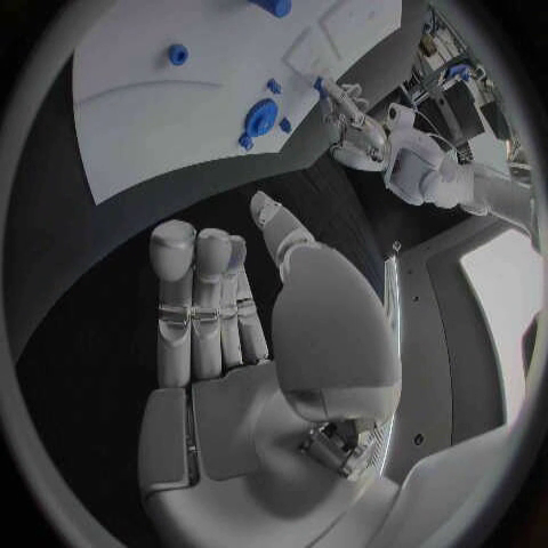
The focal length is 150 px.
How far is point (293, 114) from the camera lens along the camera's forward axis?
0.809 ft

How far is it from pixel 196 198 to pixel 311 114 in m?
0.31

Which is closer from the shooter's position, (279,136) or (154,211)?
(154,211)

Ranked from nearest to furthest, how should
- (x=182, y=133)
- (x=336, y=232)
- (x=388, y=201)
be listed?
(x=182, y=133)
(x=336, y=232)
(x=388, y=201)

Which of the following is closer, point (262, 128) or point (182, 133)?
point (182, 133)

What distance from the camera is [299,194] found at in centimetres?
114.3

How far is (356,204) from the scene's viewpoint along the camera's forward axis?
199.0 centimetres

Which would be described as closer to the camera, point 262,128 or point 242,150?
point 262,128

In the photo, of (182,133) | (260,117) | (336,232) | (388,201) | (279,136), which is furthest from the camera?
(388,201)

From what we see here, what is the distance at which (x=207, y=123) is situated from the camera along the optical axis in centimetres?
15.2

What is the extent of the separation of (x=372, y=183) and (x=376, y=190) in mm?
100

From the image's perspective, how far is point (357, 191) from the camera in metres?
2.10

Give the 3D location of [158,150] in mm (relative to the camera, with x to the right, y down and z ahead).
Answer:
(-130, -115, 130)

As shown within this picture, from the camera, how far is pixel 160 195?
0.20 metres

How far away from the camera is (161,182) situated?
18.0 centimetres

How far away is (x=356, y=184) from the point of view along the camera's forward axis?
2.07 metres

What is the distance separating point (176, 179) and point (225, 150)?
0.09 m

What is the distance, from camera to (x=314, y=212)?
119.1 cm

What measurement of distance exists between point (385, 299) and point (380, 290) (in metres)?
0.12

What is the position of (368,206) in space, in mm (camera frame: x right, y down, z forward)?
(1583, -861, 2081)

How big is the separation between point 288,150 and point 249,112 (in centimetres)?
25.6

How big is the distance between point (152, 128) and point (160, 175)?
7.4 cm

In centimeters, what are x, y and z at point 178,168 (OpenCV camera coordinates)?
(-13.1, -12.2, 18.1)
